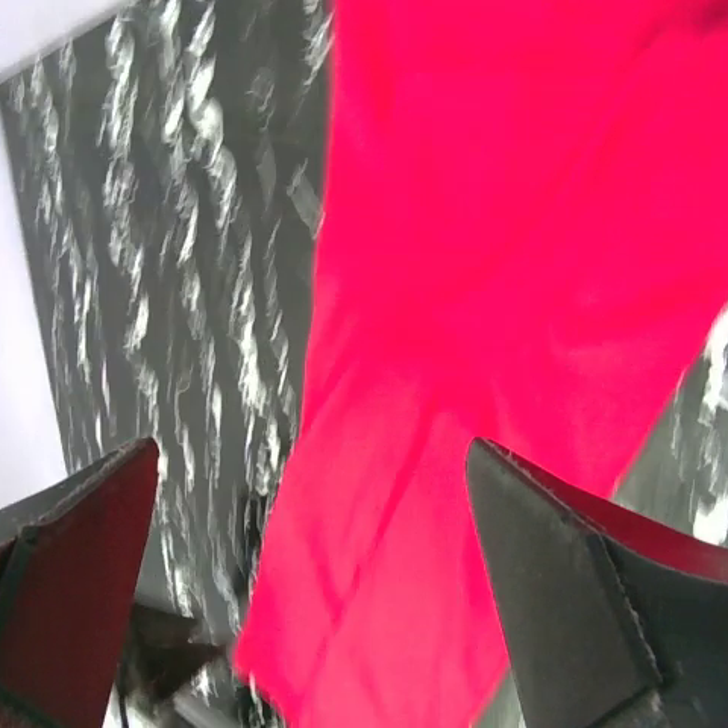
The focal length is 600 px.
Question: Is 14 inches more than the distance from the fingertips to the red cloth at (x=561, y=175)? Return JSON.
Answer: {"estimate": true}

